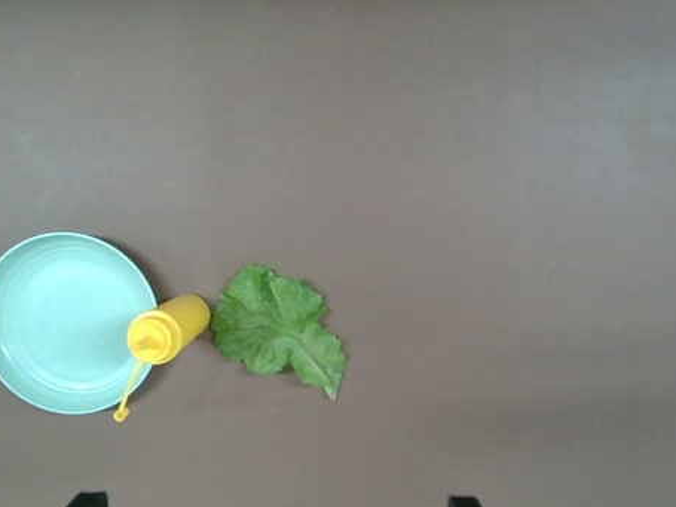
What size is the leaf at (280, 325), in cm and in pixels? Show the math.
True span ≈ 14.1 cm
Opposite edges: (218, 305), (340, 346)
Span in the image = √((340 - 218)² + (346 - 305)²) = 129 px
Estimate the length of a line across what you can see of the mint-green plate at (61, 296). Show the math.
True span ≈ 19.7 cm
Opposite edges: (34, 404), (87, 235)
Span in the image = √((87 - 34)² + (404 - 235)²) = 177 px
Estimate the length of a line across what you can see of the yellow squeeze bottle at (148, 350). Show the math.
True span ≈ 4.0 cm
Opposite edges: (128, 332), (163, 364)
Span in the image = √((163 - 128)² + (364 - 332)²) = 47 px
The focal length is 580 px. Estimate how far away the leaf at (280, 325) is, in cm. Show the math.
Distance = focal length · true span / span in the image = 580 · 14.1 / 129 = 63.4 cm
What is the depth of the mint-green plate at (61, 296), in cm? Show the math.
Distance = focal length · true span / span in the image = 580 · 19.7 / 177 = 64.6 cm
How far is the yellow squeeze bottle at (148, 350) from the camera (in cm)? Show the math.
Distance = focal length · true span / span in the image = 580 · 4.0 / 47 = 49.4 cm
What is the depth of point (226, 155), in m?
0.610
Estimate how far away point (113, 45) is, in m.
0.597
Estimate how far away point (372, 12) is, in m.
0.587
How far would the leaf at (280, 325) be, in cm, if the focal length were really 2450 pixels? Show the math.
Distance = focal length · true span / span in the image = 2450 · 14.1 / 129 = 267.8 cm
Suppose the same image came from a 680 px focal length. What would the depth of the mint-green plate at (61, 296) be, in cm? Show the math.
Distance = focal length · true span / span in the image = 680 · 19.7 / 177 = 75.7 cm
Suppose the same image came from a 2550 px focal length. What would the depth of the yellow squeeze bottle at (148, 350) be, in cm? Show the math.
Distance = focal length · true span / span in the image = 2550 · 4.0 / 47 = 217.0 cm
